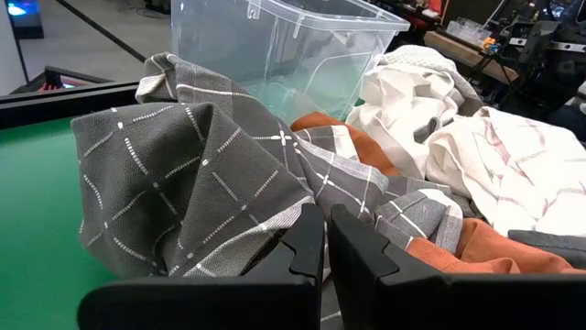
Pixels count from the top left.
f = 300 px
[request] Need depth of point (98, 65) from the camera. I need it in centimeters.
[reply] 194.9 centimeters.
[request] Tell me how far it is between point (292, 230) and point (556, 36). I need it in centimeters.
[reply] 56.6 centimeters.
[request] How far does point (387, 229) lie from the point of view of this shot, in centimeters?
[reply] 21.3 centimeters.
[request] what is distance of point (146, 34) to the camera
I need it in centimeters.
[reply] 259.6 centimeters.
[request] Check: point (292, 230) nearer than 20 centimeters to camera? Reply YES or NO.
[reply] YES.
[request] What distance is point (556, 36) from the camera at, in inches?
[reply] 17.2 inches.
